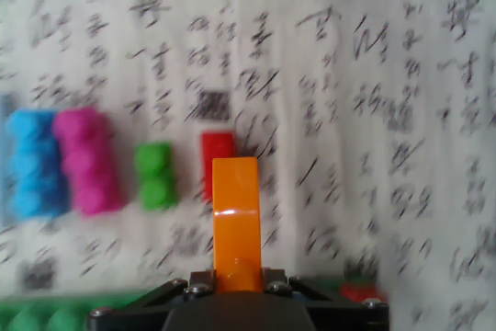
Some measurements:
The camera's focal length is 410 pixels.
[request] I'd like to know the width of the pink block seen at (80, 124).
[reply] 4.6 centimeters
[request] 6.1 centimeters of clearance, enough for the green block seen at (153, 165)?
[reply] Yep
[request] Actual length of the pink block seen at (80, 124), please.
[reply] 8.8 centimeters
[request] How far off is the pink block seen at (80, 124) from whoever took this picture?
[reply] 34.3 centimeters
